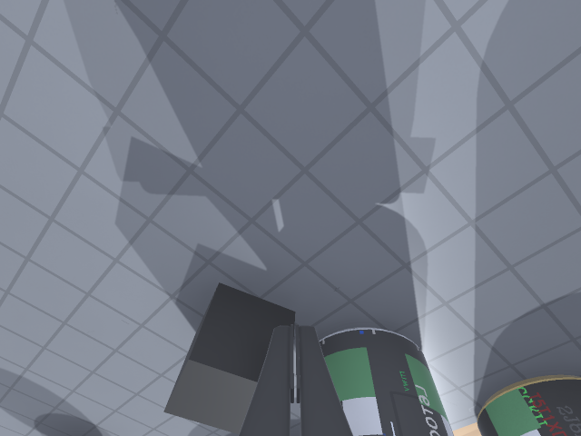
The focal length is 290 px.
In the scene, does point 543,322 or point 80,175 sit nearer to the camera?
point 80,175

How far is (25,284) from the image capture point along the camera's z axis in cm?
15.0

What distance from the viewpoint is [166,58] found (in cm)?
9.5

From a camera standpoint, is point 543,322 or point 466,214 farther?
point 543,322

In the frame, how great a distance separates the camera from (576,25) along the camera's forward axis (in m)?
0.084

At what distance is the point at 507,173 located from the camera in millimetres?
107

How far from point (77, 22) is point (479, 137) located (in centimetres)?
13.5

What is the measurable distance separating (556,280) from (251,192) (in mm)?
137

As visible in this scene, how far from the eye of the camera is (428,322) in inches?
5.74

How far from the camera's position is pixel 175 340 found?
0.164m

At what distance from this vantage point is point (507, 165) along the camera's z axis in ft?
0.345

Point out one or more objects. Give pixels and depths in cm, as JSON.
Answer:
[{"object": "block", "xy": [226, 359], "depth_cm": 11.2}]

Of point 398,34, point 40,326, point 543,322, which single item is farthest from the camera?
point 40,326

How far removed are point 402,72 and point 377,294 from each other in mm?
94

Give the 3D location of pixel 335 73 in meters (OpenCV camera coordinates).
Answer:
(0.014, -0.046, 0.094)

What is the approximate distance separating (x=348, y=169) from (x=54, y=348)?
199mm

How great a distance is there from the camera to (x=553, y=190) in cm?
10.9

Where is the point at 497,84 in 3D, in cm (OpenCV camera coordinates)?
(6.5, -4.2, 9.3)
